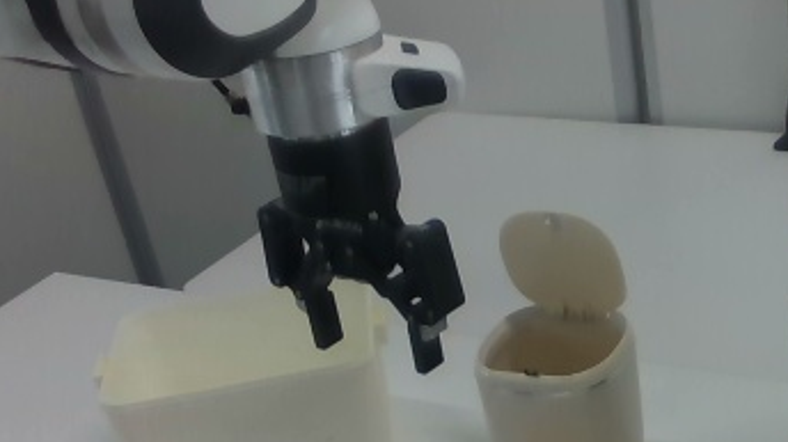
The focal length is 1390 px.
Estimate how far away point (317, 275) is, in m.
0.913
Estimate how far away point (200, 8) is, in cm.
69.9
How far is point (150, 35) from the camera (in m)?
0.701
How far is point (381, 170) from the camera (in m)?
0.850
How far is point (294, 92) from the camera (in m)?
0.801
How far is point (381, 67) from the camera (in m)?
0.810
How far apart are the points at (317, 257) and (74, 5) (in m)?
0.226
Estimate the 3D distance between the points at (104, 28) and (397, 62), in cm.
16.9
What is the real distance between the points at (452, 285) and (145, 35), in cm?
24.6
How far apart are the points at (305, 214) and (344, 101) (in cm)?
7.8
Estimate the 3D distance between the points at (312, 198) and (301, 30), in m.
0.104
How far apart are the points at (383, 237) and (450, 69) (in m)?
0.111
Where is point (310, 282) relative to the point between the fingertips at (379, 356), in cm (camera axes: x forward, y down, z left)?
-2.4, -4.7, 4.1
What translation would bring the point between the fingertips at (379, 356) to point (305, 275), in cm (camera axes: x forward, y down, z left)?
-2.5, -5.1, 4.4
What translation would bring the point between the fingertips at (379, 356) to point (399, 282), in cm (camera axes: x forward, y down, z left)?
-5.9, -4.3, -2.2
